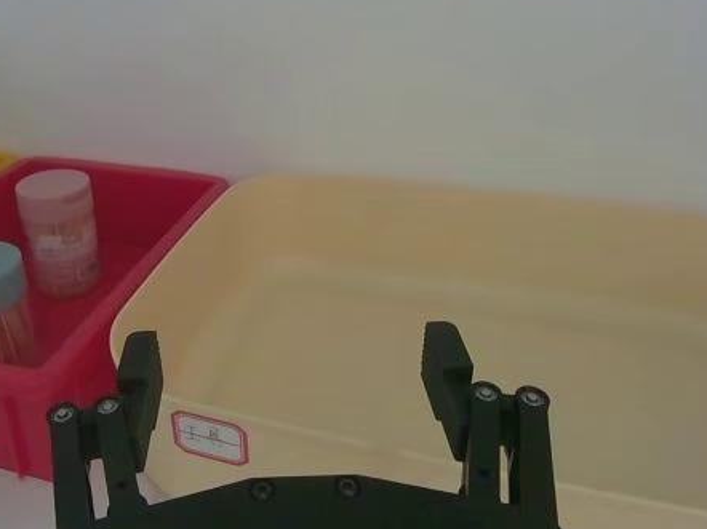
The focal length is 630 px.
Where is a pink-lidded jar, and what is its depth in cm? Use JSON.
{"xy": [56, 197], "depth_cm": 41.5}
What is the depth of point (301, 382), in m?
0.38
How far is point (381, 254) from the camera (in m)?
0.47
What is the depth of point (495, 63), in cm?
39.9
